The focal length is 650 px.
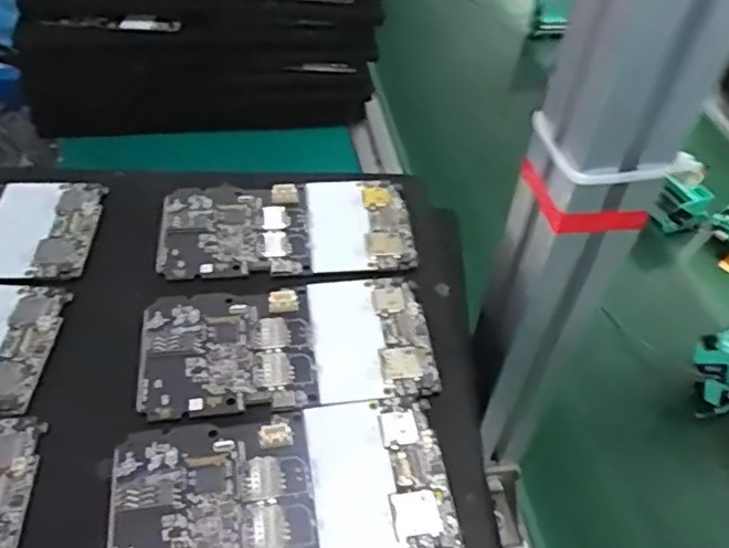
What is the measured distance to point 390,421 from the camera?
10.90 inches

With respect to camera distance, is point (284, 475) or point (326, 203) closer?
point (284, 475)

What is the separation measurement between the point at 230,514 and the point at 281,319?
0.302ft

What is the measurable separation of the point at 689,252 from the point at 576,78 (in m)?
0.476

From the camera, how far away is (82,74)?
24.68 inches

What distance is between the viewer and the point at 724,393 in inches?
19.66

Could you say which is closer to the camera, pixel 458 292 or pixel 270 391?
pixel 270 391

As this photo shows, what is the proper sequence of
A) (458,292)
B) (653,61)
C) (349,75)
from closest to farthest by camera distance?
(653,61)
(458,292)
(349,75)

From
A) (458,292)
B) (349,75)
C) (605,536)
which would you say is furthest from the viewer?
(349,75)

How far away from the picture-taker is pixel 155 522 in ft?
0.801

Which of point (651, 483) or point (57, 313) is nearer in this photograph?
point (57, 313)

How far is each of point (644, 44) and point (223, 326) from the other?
0.678 ft

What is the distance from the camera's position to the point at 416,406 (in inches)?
11.13

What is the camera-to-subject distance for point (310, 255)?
0.336 metres

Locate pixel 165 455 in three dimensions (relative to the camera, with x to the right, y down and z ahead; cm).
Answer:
(-8.0, 7.3, 26.1)

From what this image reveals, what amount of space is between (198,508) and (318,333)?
0.094 m

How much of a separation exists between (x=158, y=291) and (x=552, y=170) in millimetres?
190

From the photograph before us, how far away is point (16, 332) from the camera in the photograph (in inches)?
11.27

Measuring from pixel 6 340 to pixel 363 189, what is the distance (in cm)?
19.2

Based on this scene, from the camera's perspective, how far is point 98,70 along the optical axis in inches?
24.20

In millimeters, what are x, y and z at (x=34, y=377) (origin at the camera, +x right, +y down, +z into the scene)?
(-140, 44, 277)

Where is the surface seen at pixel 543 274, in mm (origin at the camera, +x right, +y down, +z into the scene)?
(78, 0, 284)

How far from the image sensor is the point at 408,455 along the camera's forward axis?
268 millimetres
